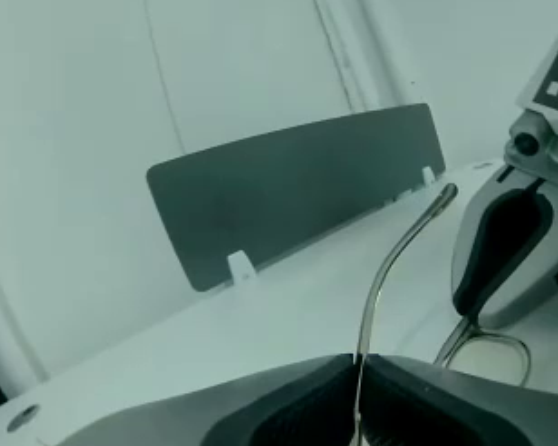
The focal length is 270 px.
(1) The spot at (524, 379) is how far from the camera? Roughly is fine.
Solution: 4 in.
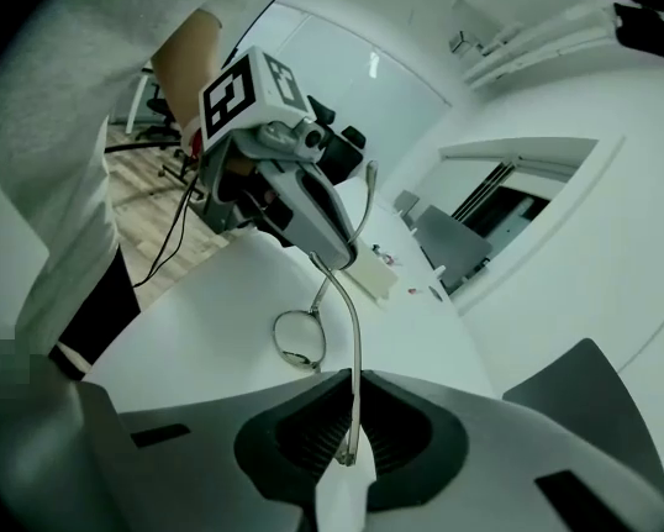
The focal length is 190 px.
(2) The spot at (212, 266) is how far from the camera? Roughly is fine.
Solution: 7 in.
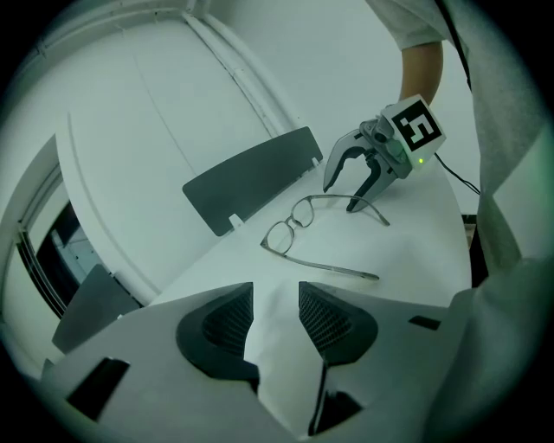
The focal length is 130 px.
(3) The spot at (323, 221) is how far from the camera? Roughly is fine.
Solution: 10 in.
